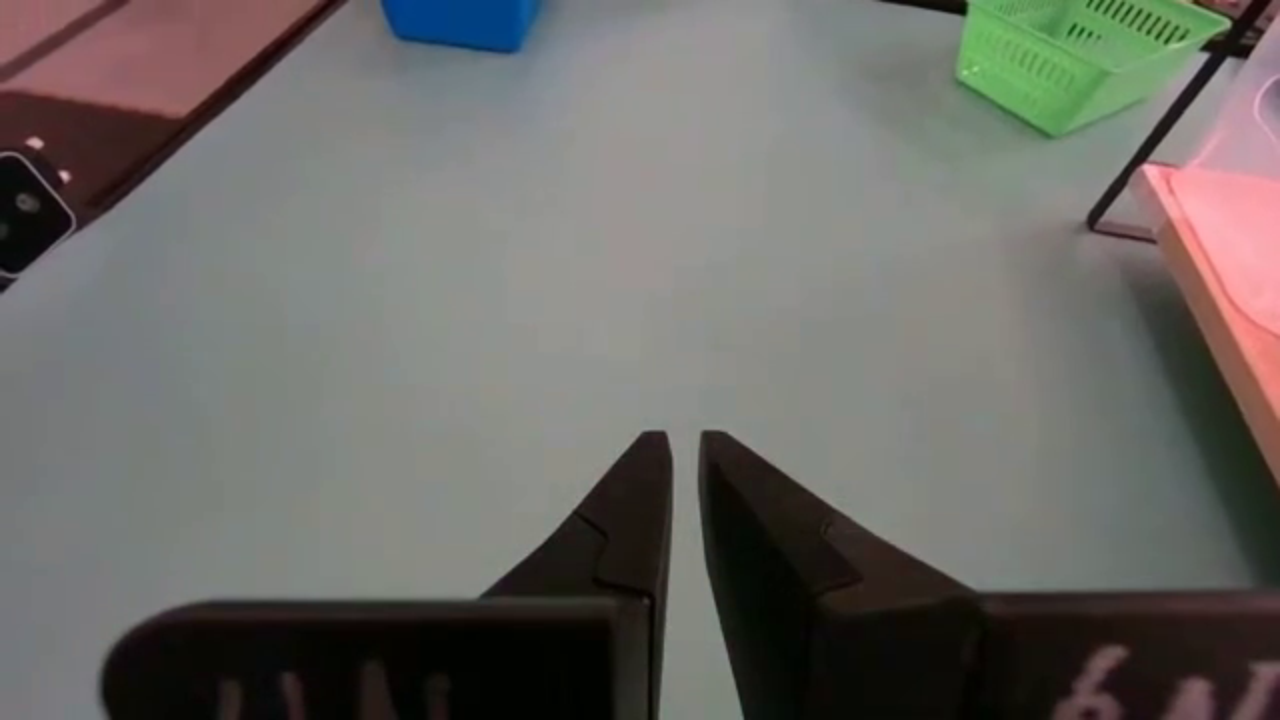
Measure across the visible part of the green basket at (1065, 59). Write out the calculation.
True size ~ 14.6 cm
Opposite edges: (959, 68), (1179, 68)
Size in pixels = 1179 - 959 = 220 px
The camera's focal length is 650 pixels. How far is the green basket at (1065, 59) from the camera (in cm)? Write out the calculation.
Distance from the camera = focal length * true size / size in pixels = 650 * 14.6 / 220 = 43.1 cm
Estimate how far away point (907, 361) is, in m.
0.300
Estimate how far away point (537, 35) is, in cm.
47.1
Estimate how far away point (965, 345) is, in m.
0.309
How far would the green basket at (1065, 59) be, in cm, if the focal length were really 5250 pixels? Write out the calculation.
Distance from the camera = focal length * true size / size in pixels = 5250 * 14.6 / 220 = 348.4 cm
